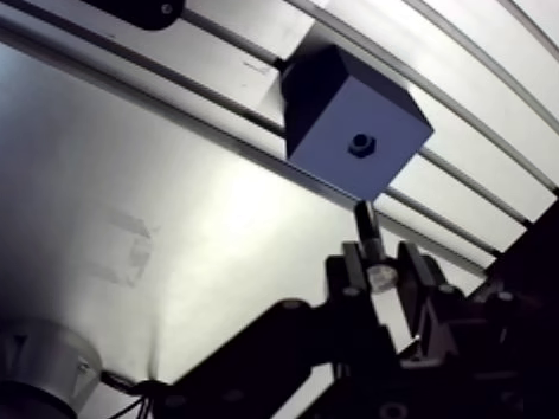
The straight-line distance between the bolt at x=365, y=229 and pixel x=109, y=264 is 13 inches.
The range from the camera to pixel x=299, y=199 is 16 inches.
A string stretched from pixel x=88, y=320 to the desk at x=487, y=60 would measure 20 inches.
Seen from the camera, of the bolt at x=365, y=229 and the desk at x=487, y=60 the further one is the desk.
